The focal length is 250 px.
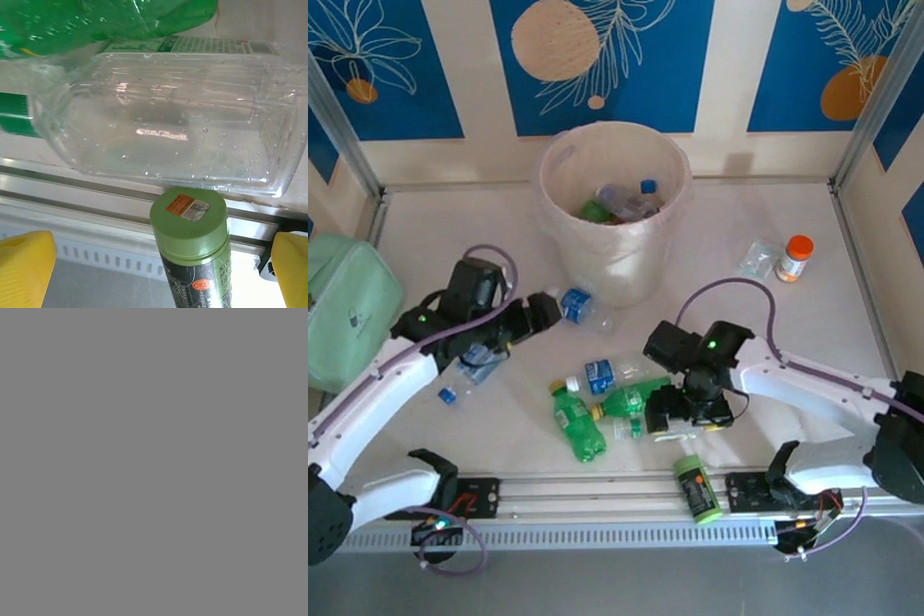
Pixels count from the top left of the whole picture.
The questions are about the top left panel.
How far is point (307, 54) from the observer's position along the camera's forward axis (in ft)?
0.392

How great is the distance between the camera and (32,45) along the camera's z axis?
0.091 metres

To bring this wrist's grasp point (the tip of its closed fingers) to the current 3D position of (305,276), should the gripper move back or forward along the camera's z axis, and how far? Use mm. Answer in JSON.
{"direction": "back", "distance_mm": 20}

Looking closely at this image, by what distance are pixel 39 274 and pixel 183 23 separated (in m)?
0.098

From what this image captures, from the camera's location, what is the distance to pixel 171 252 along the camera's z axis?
152 mm

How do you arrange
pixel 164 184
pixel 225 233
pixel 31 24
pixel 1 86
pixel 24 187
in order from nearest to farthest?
1. pixel 31 24
2. pixel 1 86
3. pixel 225 233
4. pixel 164 184
5. pixel 24 187

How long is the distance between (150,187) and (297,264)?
120mm

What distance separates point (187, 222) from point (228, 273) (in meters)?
0.053

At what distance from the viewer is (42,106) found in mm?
109

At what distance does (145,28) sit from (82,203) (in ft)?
0.524

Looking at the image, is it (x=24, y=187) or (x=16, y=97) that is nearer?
(x=16, y=97)

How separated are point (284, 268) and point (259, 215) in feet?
0.348

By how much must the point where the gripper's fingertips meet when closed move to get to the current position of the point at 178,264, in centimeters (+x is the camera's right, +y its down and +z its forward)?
(1.1, 3.4, 6.1)

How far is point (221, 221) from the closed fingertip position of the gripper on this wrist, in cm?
6.6

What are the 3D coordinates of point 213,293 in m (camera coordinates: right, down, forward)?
(0.040, 0.093, 0.166)

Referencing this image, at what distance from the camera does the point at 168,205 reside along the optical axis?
0.166 meters

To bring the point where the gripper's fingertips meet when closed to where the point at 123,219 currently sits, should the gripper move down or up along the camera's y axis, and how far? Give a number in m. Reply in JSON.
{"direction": "down", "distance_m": 0.022}

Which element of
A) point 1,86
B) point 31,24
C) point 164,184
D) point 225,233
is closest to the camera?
point 31,24

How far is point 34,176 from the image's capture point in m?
0.205

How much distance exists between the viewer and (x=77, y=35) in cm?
9.1

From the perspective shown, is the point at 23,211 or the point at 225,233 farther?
the point at 23,211

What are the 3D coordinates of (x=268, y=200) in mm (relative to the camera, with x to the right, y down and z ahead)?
(81, 33, 175)

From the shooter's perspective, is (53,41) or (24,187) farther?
(24,187)

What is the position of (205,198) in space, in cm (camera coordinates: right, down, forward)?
(3.4, 2.9, 16.4)

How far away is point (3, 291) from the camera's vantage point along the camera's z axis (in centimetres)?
6.7

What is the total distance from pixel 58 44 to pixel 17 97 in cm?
3.3

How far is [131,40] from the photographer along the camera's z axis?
0.094 metres
